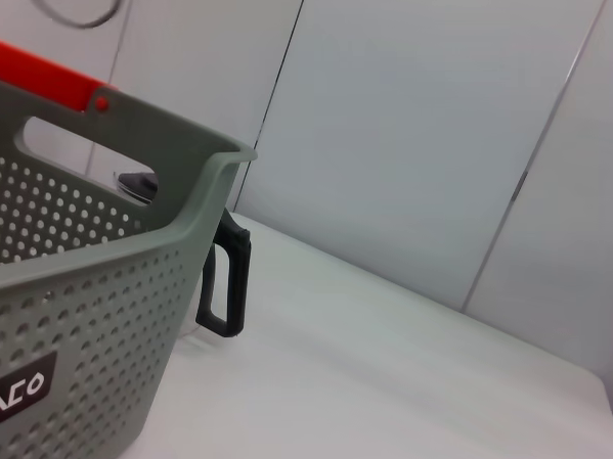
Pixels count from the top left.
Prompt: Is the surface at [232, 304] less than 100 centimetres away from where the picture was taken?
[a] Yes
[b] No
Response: a

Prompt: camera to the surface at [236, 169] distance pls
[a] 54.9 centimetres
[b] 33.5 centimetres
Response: b

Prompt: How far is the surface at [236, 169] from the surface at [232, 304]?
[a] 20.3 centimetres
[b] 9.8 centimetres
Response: a

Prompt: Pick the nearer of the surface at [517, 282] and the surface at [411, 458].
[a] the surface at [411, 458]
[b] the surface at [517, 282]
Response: a

